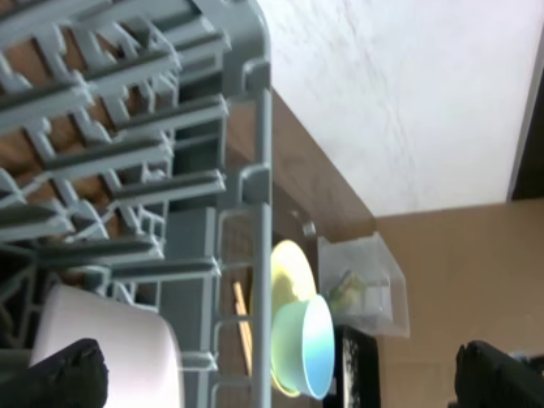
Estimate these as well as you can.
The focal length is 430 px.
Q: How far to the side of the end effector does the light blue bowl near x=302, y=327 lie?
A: 27 mm right
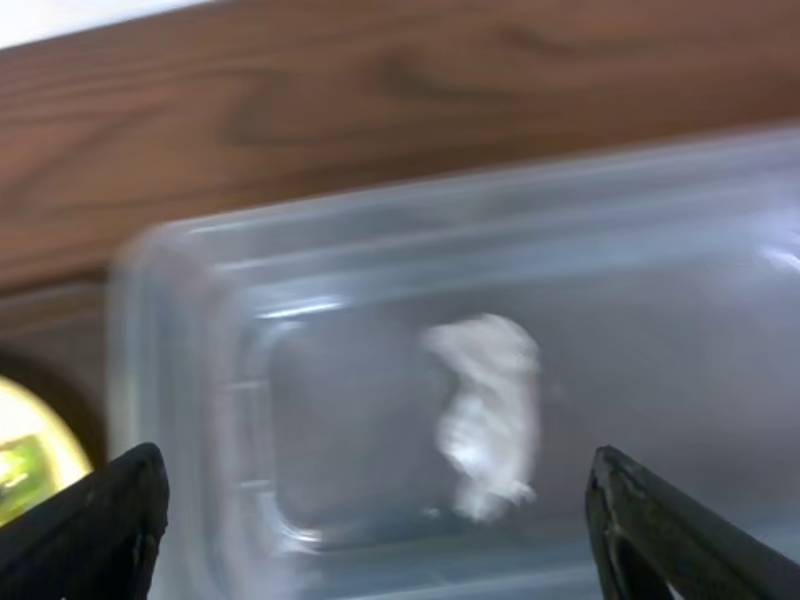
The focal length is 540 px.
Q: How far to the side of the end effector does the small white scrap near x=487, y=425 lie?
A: 54 mm right
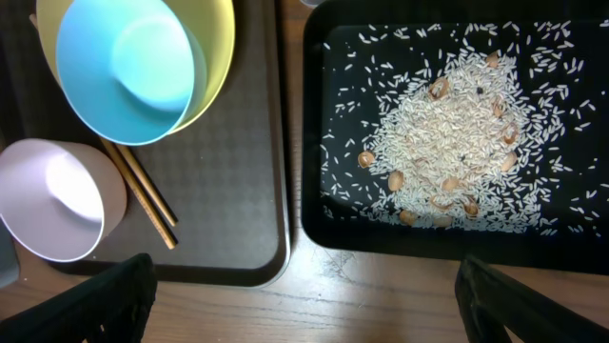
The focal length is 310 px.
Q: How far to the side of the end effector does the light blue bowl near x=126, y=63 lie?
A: 163 mm left
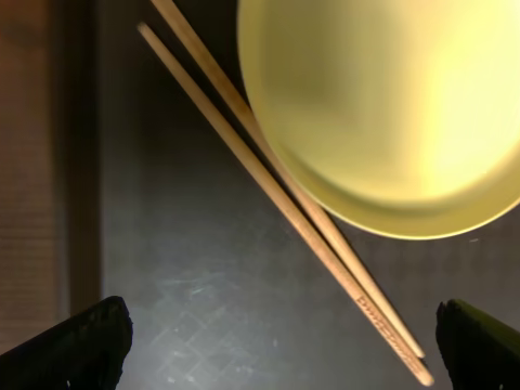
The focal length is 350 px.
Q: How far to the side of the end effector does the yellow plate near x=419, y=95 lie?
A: 76 mm right
